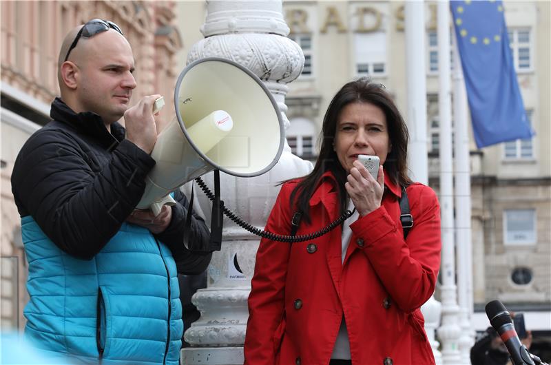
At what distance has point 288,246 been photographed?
7.94m

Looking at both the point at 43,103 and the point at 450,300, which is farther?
the point at 43,103

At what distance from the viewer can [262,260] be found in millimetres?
7988

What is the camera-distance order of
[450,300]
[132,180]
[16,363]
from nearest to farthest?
[16,363] → [132,180] → [450,300]

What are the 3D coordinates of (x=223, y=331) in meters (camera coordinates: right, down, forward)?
(-0.20, 0.59, 9.53)

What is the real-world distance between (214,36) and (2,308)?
366 cm

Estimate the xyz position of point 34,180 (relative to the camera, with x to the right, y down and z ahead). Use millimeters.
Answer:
(-688, -7, 6945)

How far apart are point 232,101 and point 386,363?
102 cm

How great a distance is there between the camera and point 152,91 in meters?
65.5

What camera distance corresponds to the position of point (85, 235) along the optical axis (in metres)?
6.71

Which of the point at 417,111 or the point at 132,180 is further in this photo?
the point at 417,111

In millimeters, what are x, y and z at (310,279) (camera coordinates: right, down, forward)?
(112, 308, 7687)

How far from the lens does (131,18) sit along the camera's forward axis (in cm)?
6372

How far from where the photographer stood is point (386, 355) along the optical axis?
7.48 m

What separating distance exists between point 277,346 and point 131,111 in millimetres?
1255

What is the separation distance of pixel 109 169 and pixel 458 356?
2697cm

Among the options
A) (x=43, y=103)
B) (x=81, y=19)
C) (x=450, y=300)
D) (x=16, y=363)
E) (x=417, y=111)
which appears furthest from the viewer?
(x=81, y=19)

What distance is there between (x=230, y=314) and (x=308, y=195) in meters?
1.84

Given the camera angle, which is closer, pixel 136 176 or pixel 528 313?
pixel 136 176

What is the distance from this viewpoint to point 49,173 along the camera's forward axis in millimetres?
6930

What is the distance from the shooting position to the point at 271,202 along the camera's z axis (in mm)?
9555

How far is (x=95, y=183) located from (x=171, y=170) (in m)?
0.32

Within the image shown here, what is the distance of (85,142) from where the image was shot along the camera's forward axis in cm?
733
